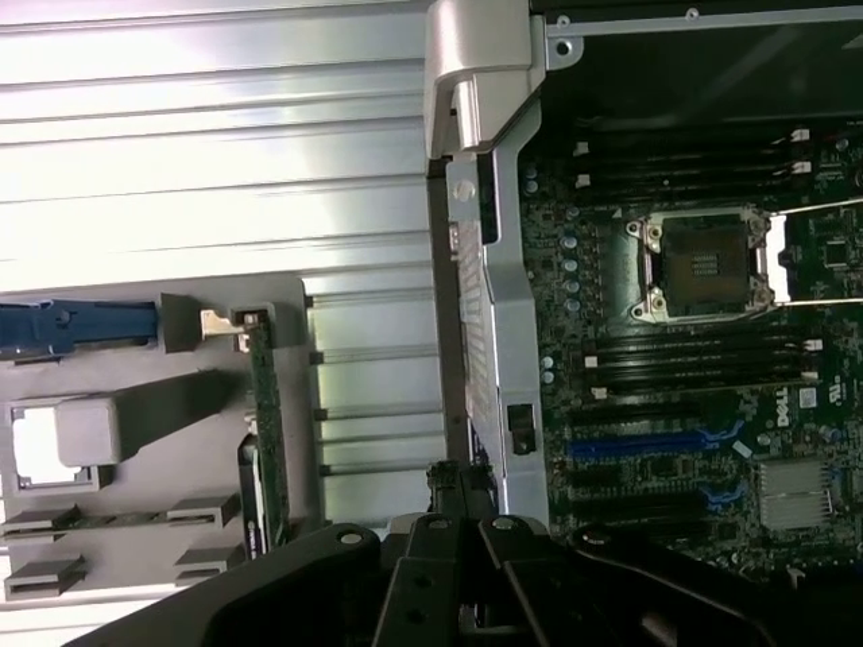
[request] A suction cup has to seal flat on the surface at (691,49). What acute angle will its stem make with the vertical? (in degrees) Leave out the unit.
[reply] 83
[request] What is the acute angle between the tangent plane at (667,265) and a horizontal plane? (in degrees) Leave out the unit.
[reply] 2
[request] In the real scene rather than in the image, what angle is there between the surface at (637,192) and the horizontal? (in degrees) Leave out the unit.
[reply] 6
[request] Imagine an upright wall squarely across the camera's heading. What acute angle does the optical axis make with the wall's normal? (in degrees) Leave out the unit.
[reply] 90
